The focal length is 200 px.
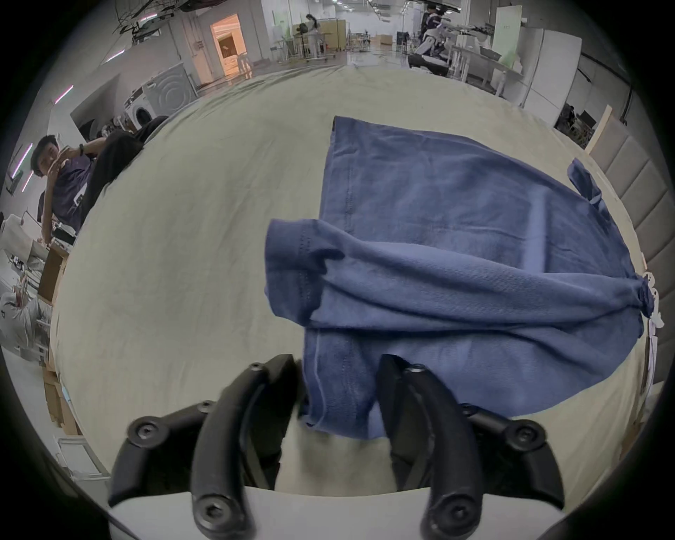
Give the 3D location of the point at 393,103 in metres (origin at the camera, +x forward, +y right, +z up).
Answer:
(0.252, 0.095, 0.284)

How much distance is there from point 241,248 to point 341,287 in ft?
0.266

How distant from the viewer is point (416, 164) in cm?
17.1

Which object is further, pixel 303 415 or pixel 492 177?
pixel 492 177

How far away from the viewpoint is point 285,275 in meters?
0.136

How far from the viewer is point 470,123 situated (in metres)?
0.228

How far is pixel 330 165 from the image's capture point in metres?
0.173

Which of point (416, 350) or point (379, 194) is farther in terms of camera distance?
point (379, 194)

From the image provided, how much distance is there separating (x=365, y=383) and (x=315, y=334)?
0.162 ft

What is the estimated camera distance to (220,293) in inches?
4.98

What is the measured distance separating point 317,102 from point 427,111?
18.5cm

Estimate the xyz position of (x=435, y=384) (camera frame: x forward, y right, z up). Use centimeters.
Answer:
(8.1, 4.8, -5.6)

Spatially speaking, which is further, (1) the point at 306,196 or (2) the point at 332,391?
(1) the point at 306,196

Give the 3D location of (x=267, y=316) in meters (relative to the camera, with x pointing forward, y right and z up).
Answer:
(0.118, -0.044, -0.029)

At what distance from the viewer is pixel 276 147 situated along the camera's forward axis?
0.198m

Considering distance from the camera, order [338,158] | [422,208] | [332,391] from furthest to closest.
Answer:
[338,158], [422,208], [332,391]

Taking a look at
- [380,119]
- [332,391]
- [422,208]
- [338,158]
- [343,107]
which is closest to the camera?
[332,391]

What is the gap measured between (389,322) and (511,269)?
106mm

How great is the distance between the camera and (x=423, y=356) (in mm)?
131

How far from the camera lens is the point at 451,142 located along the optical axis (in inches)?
7.00

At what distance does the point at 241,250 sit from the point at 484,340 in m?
0.205

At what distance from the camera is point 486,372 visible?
0.116 meters

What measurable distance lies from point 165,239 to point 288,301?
6.02 inches
